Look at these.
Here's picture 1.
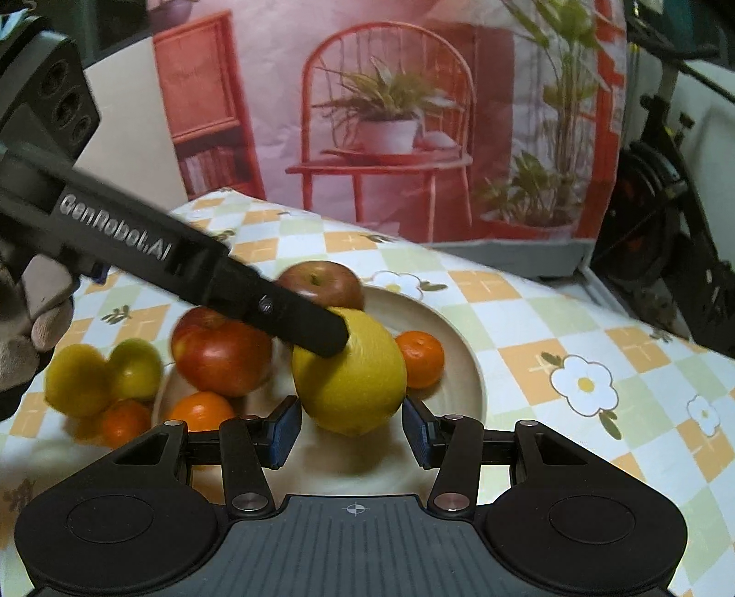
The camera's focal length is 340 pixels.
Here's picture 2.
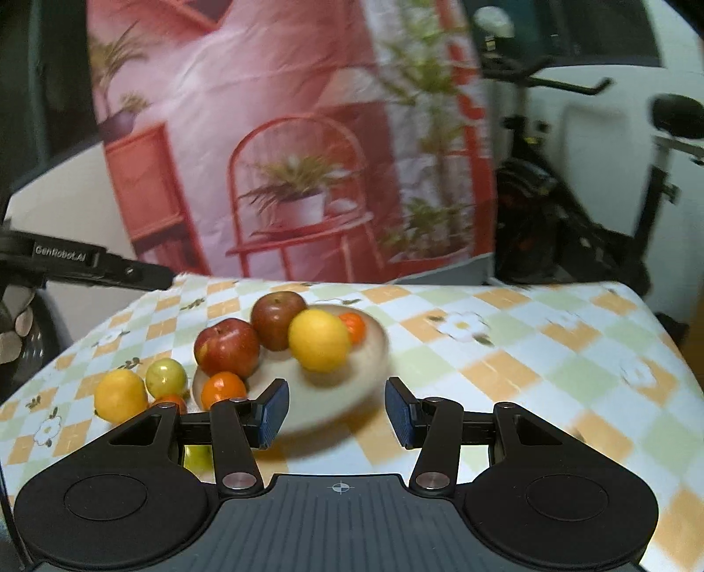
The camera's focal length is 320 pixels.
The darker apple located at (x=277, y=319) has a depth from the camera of 12.8 in.
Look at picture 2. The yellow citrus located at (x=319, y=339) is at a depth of 11.0 in.
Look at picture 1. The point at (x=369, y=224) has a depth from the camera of 34.1 in.
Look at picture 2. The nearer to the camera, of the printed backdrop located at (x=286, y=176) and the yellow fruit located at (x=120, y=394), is the yellow fruit.
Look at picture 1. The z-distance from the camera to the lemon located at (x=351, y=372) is 5.0 in.
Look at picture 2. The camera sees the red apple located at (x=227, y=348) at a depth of 11.2 in.
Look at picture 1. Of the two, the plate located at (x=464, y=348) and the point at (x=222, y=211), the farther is the point at (x=222, y=211).
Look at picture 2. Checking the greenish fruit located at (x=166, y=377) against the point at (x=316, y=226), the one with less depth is the greenish fruit located at (x=166, y=377).
